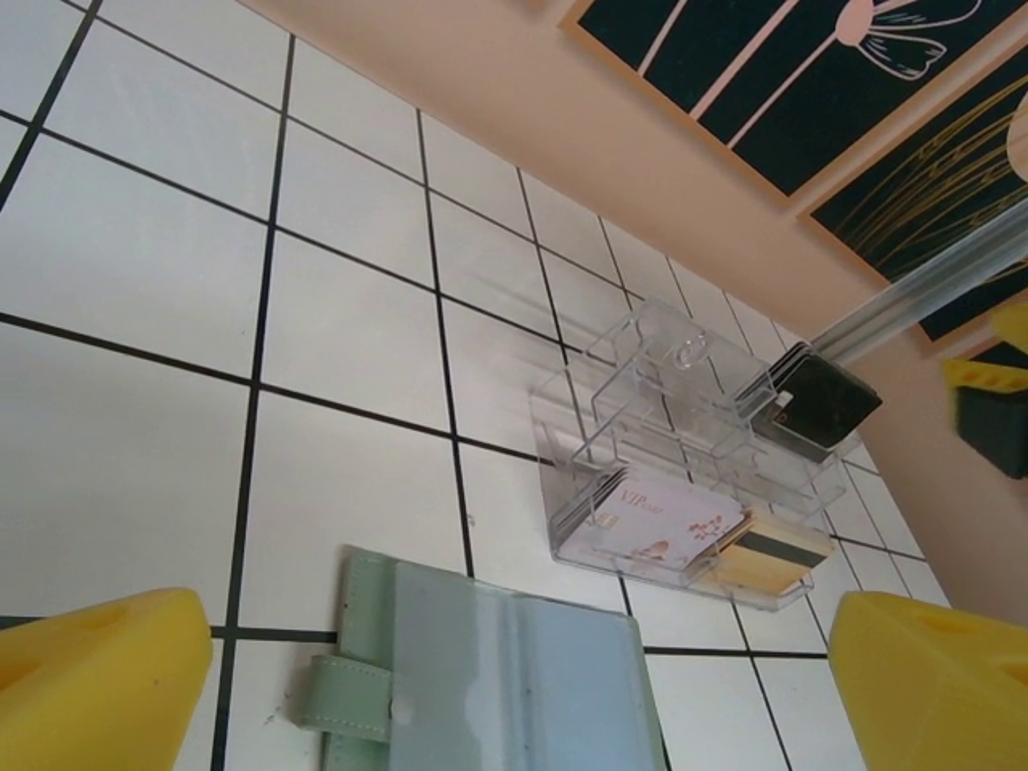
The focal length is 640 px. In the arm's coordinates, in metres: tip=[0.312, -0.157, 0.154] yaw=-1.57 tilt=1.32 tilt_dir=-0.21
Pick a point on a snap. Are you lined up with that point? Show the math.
Snap: pixel (355, 701)
Going straight down, the gripper lands: below the image
Offset right in the image ≈ 0.039 m
Offset up in the image ≈ 0.032 m
Image right, in the arm's axes = (cos(yaw), sin(yaw)) = (cos(-1.57), sin(-1.57)) = (0.001, -1.000)
Image up, in the arm's axes = (-sin(yaw), cos(yaw)) = (1.000, 0.001)
Move = offset right × image right + offset up × image up = 0.039 × (0.001, -1.000) + 0.032 × (1.000, 0.001) = (0.032, -0.039) m
Goal = tip + move = (0.312, -0.157) + (0.032, -0.039) = (0.344, -0.196) m
Distance to move = √(0.032² + (-0.039)²) = 0.050 m
Lined up (within 0.02 m)? 0.050 ≥ 0.02, so no
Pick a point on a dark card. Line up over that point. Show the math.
Dark card: pixel (819, 403)
Going straight down, the gripper lands: below the image
Offset right in the image ≈ 0.259 m
Offset up in the image ≈ 0.222 m
Image right, in the arm's axes = (cos(yaw), sin(yaw)) = (cos(-1.57), sin(-1.57)) = (0.001, -1.000)
Image up, in the arm's axes = (-sin(yaw), cos(yaw)) = (1.000, 0.001)
Move = offset right × image right + offset up × image up = 0.259 × (0.001, -1.000) + 0.222 × (1.000, 0.001) = (0.222, -0.259) m
Goal = tip + move = (0.312, -0.157) + (0.222, -0.259) = (0.534, -0.416) m
Distance to move = √(0.222² + (-0.259)²) = 0.341 m
Lined up already (within 0.02 m)? 0.341 ≥ 0.02, so no
